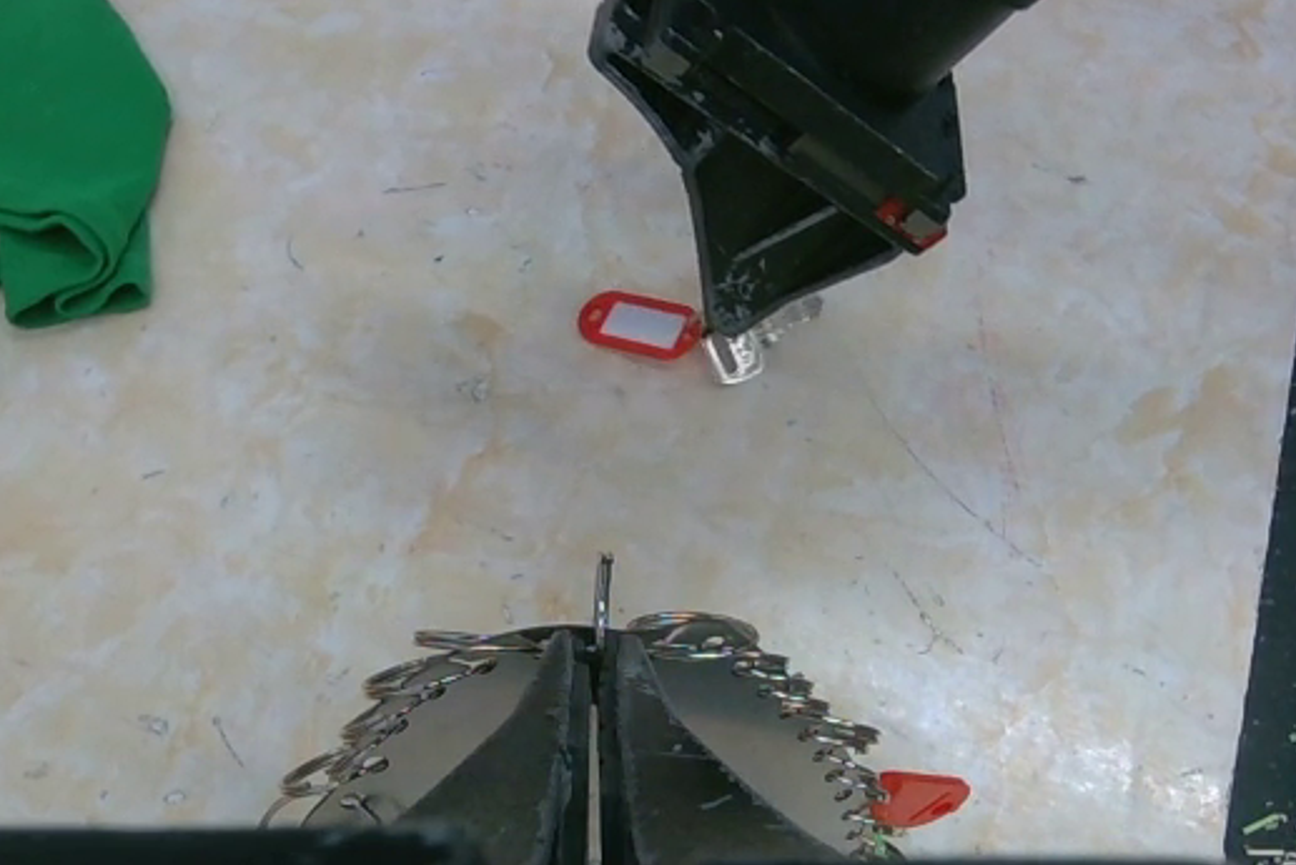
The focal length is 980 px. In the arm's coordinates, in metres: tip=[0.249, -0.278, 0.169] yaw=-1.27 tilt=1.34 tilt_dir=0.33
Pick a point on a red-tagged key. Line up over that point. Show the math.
Red-tagged key: pixel (627, 322)
Going straight down, the gripper lands at: (661, 837)
Error right in the image ≈ -0.008 m
Error up in the image ≈ 0.180 m
Image right, in the arm's axes = (cos(yaw), sin(yaw)) = (cos(-1.27), sin(-1.27)) = (0.296, -0.955)
Image up, in the arm's axes = (-sin(yaw), cos(yaw)) = (0.955, 0.296)
Move = error right × image right + error up × image up = -0.008 × (0.296, -0.955) + 0.180 × (0.955, 0.296) = (0.170, 0.061) m
New position = tip + move = (0.249, -0.278) + (0.170, 0.061) = (0.419, -0.217) m
Length of the move = √(0.170² + 0.061²) = 0.181 m
Lined up before the move (within 0.02 m)? 0.181 ≥ 0.02, so no
